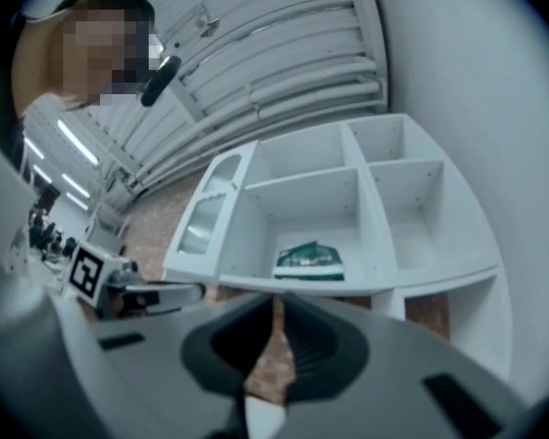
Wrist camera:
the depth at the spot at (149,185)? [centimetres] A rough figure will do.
The spot at (149,185) sits about 201 cm away.

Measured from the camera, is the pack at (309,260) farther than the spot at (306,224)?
no

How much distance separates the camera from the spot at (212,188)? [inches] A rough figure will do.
Somewhere near 24 in.

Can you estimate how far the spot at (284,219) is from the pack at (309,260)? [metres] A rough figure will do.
0.36 m

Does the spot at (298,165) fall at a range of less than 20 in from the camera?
no

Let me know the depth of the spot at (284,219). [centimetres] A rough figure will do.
Somewhere near 67 cm.

